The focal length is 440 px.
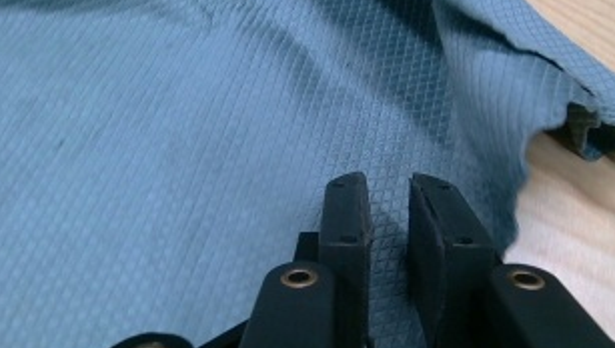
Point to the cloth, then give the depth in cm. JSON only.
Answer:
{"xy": [177, 109], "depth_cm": 13.1}

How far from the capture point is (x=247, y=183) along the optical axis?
11.3 cm

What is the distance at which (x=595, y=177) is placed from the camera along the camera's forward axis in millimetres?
114

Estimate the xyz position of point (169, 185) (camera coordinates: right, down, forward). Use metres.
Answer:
(-0.035, 0.003, 0.115)

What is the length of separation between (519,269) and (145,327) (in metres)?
0.077

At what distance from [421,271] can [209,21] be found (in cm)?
11.2

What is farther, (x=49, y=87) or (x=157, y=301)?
(x=49, y=87)

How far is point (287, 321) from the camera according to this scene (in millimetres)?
61

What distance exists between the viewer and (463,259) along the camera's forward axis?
0.070 metres

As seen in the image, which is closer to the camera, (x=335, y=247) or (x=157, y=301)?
(x=335, y=247)

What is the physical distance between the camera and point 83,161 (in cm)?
12.3

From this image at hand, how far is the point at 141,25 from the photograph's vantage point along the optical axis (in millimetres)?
157

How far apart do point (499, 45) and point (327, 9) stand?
0.061 m

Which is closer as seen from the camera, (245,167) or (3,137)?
(245,167)

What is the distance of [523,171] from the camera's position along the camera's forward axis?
9.9 centimetres

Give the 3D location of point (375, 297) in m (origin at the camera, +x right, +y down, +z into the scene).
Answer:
(0.015, 0.027, 0.094)

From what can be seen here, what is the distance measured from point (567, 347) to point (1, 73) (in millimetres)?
176

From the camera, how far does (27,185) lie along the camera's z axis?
11.8 centimetres
